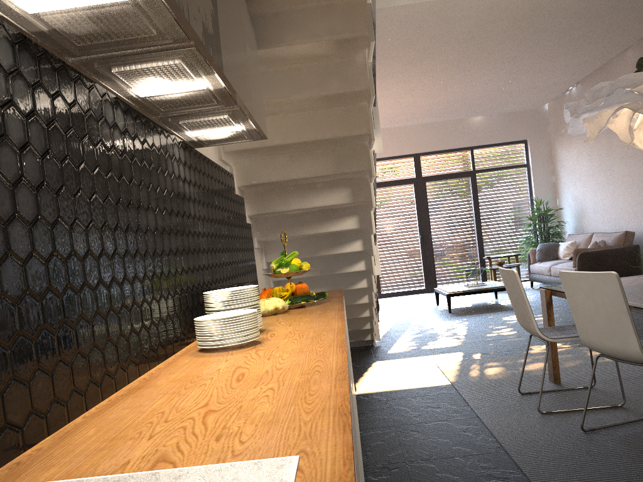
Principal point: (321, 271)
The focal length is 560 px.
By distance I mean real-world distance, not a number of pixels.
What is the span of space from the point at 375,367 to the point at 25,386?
176 inches

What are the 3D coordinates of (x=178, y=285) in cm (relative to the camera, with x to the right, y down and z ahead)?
(-53, 5, 206)

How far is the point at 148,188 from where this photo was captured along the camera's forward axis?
1.85 m

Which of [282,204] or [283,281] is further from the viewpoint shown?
[283,281]

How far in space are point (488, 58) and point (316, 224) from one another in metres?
4.64

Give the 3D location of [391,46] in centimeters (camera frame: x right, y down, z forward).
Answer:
(81, -261, 644)

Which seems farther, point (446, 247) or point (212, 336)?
point (446, 247)

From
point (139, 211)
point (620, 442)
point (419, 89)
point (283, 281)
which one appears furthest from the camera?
point (419, 89)

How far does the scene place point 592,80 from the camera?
366 inches

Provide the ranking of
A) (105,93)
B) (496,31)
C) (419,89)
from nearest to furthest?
(105,93) → (496,31) → (419,89)

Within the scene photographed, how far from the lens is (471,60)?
289 inches

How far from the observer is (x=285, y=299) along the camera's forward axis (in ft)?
9.70

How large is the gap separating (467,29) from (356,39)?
4162 mm

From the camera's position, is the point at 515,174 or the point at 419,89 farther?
the point at 515,174

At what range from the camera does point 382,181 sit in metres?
11.7

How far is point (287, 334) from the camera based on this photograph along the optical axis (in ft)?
6.82

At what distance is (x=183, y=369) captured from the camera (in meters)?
1.62

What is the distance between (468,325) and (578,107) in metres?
4.30

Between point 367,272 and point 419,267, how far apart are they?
6.92 m

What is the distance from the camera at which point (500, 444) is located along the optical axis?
10.0ft

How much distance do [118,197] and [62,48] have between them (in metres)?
0.44

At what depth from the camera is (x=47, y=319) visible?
3.73 ft

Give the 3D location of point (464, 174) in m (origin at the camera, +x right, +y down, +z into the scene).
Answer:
(2.96, -2.02, 11.53)
